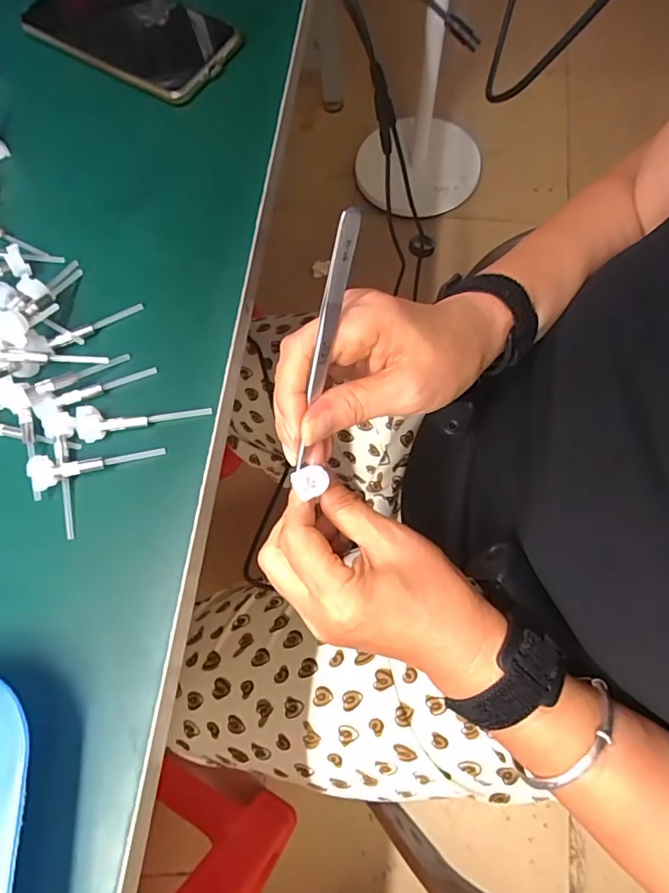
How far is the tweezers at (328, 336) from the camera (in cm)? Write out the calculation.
Edge pixels: (354, 207), (297, 468)
True size across the view: about 12.4 cm
Size in the image = sqrt((354 - 297)^2 + (468 - 207)^2) = 267 px
Focal length: about 510 px
Distance from the camera = focal length * true size / size in the image = 510 * 12.4 / 267 = 23.7 cm
